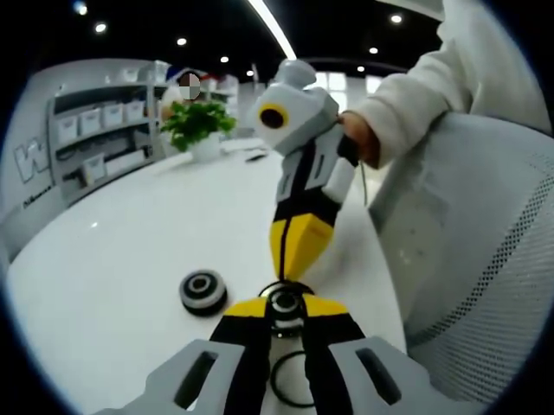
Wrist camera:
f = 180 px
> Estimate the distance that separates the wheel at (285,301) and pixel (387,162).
~8.5 inches
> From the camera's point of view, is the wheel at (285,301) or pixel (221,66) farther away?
pixel (221,66)
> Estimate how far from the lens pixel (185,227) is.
~10.0 inches
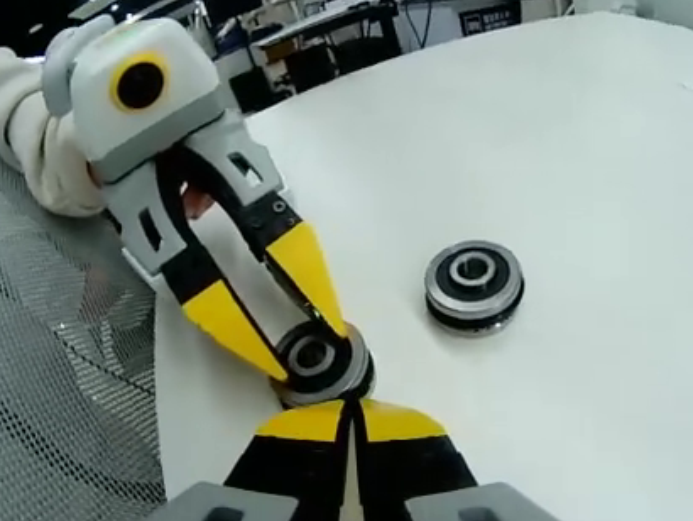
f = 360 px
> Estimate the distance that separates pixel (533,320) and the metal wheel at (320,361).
~3.5 inches
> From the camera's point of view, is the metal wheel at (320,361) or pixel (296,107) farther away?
pixel (296,107)
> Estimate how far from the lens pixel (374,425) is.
~3.6 inches
